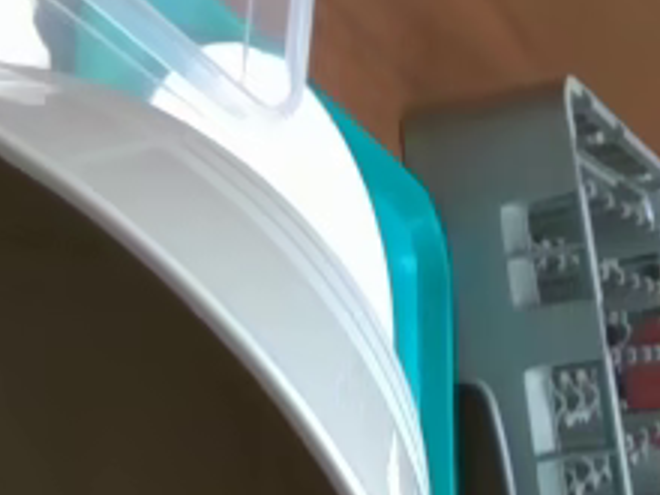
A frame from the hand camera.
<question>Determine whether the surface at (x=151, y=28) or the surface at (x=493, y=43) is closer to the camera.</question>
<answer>The surface at (x=151, y=28).</answer>
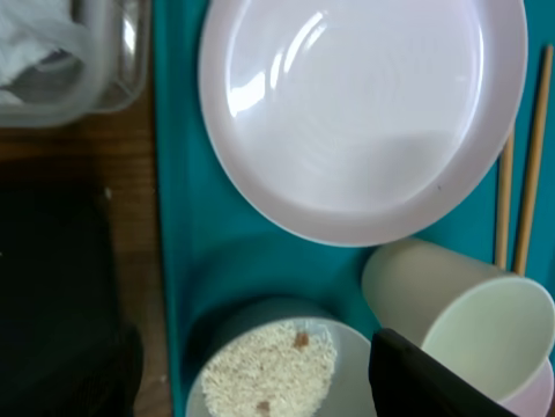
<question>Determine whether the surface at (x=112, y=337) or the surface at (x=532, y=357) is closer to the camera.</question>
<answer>The surface at (x=532, y=357).</answer>
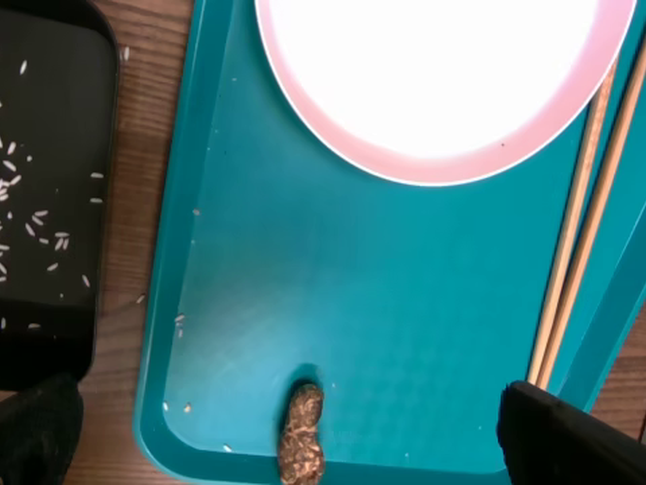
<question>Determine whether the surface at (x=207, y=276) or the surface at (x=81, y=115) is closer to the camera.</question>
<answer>The surface at (x=81, y=115).</answer>
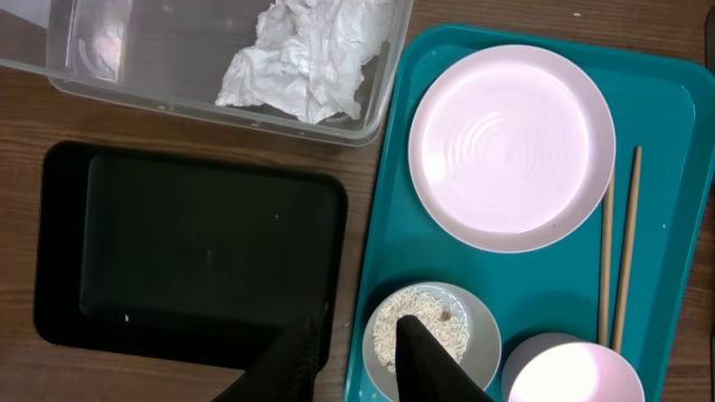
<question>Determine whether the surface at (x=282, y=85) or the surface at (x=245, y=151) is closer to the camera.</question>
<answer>The surface at (x=282, y=85).</answer>
